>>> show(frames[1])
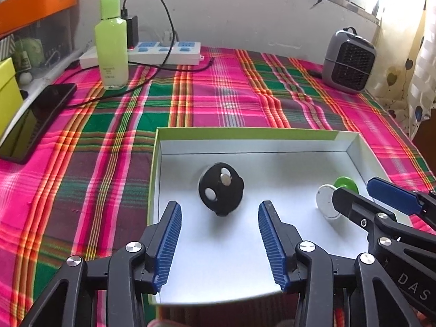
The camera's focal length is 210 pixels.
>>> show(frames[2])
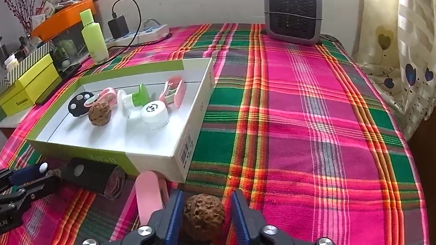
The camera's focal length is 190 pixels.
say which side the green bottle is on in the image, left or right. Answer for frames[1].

Left

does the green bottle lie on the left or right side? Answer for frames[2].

Left

